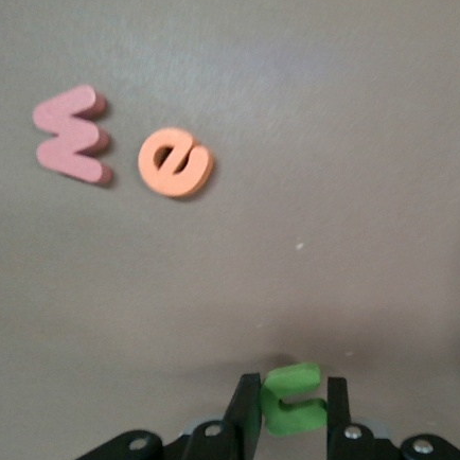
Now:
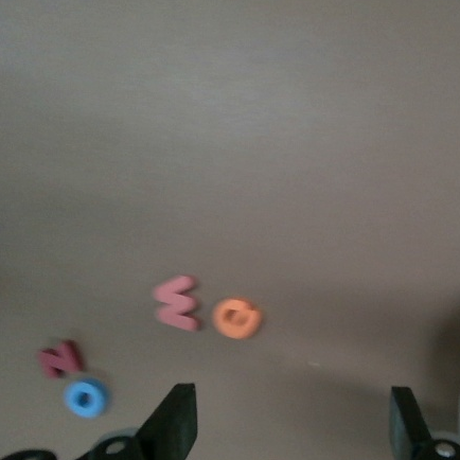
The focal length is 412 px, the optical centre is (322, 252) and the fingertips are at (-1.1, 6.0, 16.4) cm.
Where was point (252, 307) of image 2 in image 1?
[199, 143]
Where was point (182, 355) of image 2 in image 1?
[80, 226]
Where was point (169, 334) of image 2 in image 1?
[58, 189]
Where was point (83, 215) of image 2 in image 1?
out of view
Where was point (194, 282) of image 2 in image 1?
[106, 102]
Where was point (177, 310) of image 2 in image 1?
[75, 146]
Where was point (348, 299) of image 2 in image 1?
[353, 137]
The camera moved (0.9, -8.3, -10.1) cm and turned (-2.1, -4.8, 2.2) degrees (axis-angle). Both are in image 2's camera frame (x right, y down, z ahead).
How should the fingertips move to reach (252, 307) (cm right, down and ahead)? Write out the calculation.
In image 1: (199, 143)
Lens distortion: small
With the camera's turn undone = (199, 143) rotated by (2.1, 4.8, -2.2) degrees = (230, 133)
Disparity in y = 133 - 307 = -174 px
Pixels from centre = 133 - 252 = -119 px
Depth = (focal length * move down - pixels from centre * move ahead) / disparity = (412 * (-8.3) - (-119) * (-10.1)) / (-174) = (-3419.6 - 1201.9) / (-174) = -4621.5 / (-174) = 26.6 cm
Right of the camera = (x - centre x) * depth / focal length = (252 - 322) * 26.6 / 412 = -4.5 cm
Down from the camera = (y - centre y) * depth / focal length = (307 - 252) * 26.6 / 412 = 3.6 cm
From the fingertips = (right, down, depth) - fingertips = (-4.5, 3.6, 26.6) - (-1.1, 6.0, 16.4) = (-3.4, -2.4, 10.2) cm
Is that point where the fingertips would close? no
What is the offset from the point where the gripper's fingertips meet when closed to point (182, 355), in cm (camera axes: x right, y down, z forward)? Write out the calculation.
In image 1: (80, 226)
Lens distortion: small
With the camera's turn undone = (80, 226) rotated by (2.1, 4.8, -2.2) degrees = (123, 221)
Disparity in y = 221 - 355 = -134 px
Pixels from centre = 221 - 252 = -31 px
Depth = (focal length * move down - pixels from centre * move ahead) / disparity = (412 * (-8.3) - (-31) * (-10.1)) / (-134) = (-3419.6 - 313.1) / (-134) = -3732.7 / (-134) = 27.9 cm
Right of the camera = (x - centre x) * depth / focal length = (182 - 322) * 27.9 / 412 = -9.5 cm
Down from the camera = (y - centre y) * depth / focal length = (355 - 252) * 27.9 / 412 = 7.0 cm
From the fingertips = (right, down, depth) - fingertips = (-9.5, 7.0, 27.9) - (-1.1, 6.0, 16.4) = (-8.4, 1.0, 11.5) cm
Is that point where the fingertips would close? no
